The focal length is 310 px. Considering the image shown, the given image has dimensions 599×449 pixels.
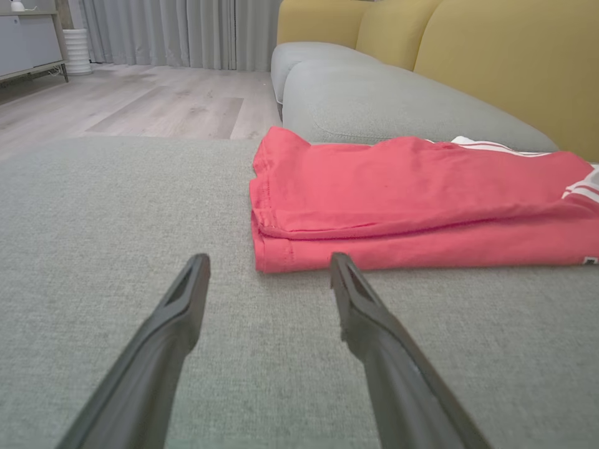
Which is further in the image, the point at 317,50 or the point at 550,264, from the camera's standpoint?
the point at 317,50

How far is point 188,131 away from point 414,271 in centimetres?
154.1

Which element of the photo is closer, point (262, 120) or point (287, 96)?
point (287, 96)

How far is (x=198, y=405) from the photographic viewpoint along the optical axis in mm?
130

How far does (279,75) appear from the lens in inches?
70.37

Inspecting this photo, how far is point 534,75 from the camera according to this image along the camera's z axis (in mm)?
850

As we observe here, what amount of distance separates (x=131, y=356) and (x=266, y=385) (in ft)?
0.31

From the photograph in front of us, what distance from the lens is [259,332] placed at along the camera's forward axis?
161mm

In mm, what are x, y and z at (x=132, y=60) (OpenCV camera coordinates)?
(-1795, -1775, 3153)

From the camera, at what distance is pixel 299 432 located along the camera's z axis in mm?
128

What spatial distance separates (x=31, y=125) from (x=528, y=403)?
205.8 centimetres

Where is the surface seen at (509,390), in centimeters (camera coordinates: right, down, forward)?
(10.4, 8.2, 15.3)

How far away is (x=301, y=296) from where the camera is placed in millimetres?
183

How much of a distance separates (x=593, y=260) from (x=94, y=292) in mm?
340

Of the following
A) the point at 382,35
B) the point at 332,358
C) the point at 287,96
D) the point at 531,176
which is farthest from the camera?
the point at 382,35

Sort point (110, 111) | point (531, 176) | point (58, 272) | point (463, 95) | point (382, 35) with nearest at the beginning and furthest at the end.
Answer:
point (58, 272), point (531, 176), point (463, 95), point (110, 111), point (382, 35)

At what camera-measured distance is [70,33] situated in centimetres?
233.7

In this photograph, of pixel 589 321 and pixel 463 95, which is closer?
pixel 589 321

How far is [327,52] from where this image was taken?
1676mm

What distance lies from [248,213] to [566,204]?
0.845ft

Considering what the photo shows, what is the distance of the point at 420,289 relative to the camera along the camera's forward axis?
19.7 centimetres

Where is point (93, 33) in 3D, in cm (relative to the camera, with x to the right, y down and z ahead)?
(-212.4, -199.0, 296.8)

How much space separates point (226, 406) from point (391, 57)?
199.3 cm
